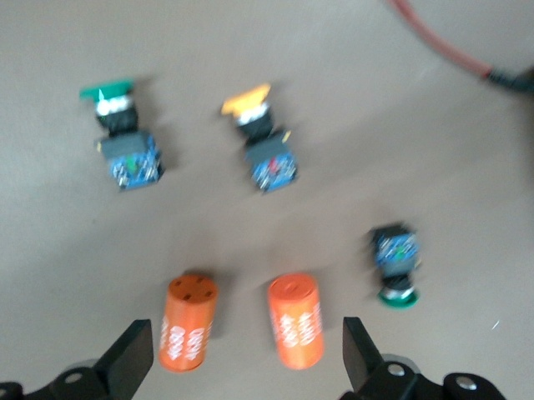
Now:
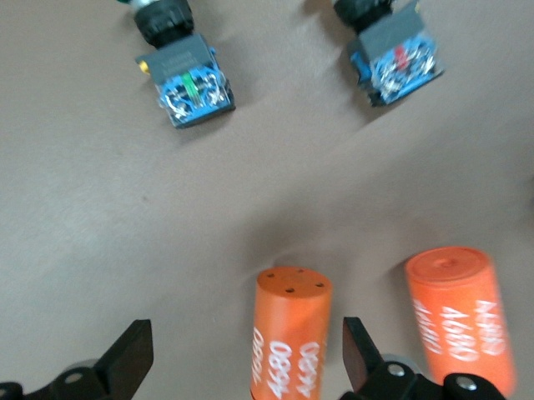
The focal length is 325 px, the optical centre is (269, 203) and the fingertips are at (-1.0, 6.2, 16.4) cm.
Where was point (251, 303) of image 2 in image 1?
[167, 296]
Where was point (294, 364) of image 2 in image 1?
[186, 339]
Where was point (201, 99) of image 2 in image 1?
[138, 175]
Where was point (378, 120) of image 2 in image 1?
[259, 195]
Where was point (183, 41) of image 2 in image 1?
[130, 134]
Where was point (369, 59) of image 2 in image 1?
[252, 164]
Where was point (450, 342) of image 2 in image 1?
[285, 335]
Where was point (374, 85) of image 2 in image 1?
[254, 178]
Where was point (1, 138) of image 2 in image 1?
out of view
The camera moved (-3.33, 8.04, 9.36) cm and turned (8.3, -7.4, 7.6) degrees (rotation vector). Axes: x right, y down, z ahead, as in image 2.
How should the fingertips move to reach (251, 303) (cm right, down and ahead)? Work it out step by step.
Same point in image 1: (167, 296)
Lens distortion: small
Corrected for the turn = (167, 296) rotated by (-8.3, 7.4, -7.6) degrees = (224, 356)
Shift in y = 356 - 303 = 53 px
Pixels from centre = 356 - 203 = 153 px
Depth = (focal length * move down - pixels from centre * move ahead) / shift = (325 * 8.04 - 153 * 9.36) / 53 = (2613 - 1432.08) / 53 = 1180.92 / 53 = 22.3 cm
Right of the camera = (x - centre x) * depth / focal length = (251 - 269) * 22.3 / 325 = -1.2 cm
Down from the camera = (y - centre y) * depth / focal length = (303 - 203) * 22.3 / 325 = 6.9 cm
From the fingertips = (right, down, depth) - fingertips = (-1.2, 6.9, 22.3) - (-1.0, 6.2, 16.4) = (-0.2, 0.7, 5.9) cm
Would the fingertips close on that exact spot? no
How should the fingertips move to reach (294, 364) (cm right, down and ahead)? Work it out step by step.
Same point in image 1: (186, 339)
Lens distortion: small
Corrected for the turn = (186, 339) rotated by (-8.3, 7.4, -7.6) degrees = (248, 402)
Shift in x = 248 - 294 = -46 px
Pixels from centre = 248 - 269 = -21 px
Depth = (focal length * move right - pixels from centre * move ahead) / shift = (325 * (-3.33) - (-21) * 9.36) / (-46) = (-1082.25 - (-196.56)) / (-46) = -885.69 / (-46) = 19.3 cm
Right of the camera = (x - centre x) * depth / focal length = (294 - 269) * 19.3 / 325 = 1.5 cm
Down from the camera = (y - centre y) * depth / focal length = (364 - 203) * 19.3 / 325 = 9.6 cm
From the fingertips = (right, down, depth) - fingertips = (1.5, 9.6, 19.3) - (-1.0, 6.2, 16.4) = (2.5, 3.4, 2.9) cm
Would the fingertips close on that exact spot? no
